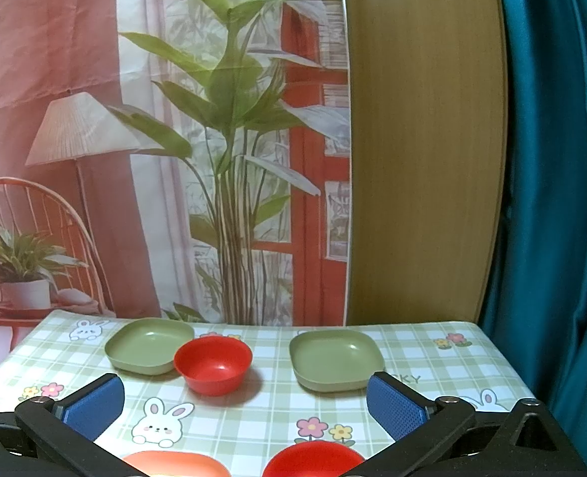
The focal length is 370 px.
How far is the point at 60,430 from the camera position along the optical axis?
0.06 m

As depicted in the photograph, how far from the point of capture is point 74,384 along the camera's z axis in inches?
19.84

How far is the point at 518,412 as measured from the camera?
75 mm

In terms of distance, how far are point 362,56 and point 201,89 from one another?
0.29m

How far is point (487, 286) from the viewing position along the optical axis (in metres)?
0.73

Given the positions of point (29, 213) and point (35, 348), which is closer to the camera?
point (35, 348)

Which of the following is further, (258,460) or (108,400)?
(258,460)

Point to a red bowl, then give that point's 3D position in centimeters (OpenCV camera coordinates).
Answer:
[213,363], at (-12.5, 19.7, 56.1)

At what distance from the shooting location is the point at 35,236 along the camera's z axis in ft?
2.17

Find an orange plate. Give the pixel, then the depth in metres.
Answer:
(174,467), 0.362 metres

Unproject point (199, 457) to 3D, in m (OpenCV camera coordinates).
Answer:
(-0.104, 0.249, 0.368)

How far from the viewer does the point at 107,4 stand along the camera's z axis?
51.6cm

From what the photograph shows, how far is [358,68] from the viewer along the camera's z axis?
0.63 m

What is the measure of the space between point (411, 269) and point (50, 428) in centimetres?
73.1

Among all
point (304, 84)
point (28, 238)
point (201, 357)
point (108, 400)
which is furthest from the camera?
point (28, 238)

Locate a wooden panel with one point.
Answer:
[423,137]

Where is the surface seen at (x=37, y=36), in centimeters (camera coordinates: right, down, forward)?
(-45.6, -40.6, 51.0)

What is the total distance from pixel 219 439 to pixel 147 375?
186 mm

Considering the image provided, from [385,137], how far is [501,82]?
10.58 inches

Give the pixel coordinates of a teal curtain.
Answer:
(583,238)

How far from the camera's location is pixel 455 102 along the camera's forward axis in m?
0.63
